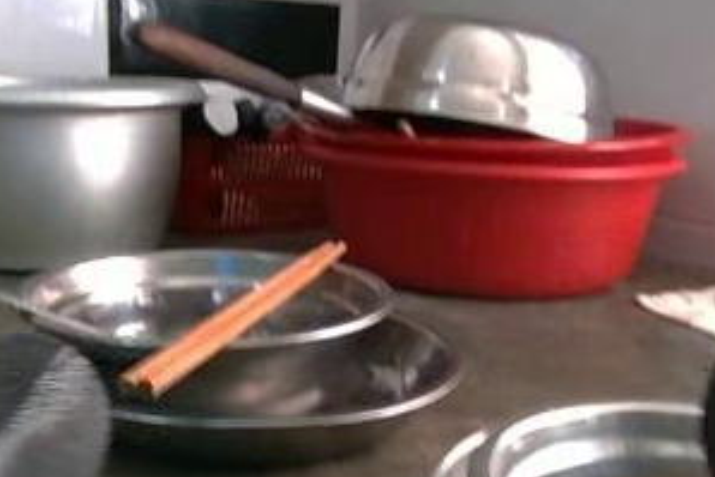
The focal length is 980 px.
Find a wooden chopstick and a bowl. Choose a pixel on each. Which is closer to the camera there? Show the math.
Wooden chopstick: at (149, 377), depth ≈ 29.0 cm
Bowl: at (320, 408), depth ≈ 37.0 cm
Comparison: 29.0 < 37.0
Answer: wooden chopstick
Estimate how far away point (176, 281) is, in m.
0.475
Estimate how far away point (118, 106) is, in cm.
62.4
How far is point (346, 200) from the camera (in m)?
0.675
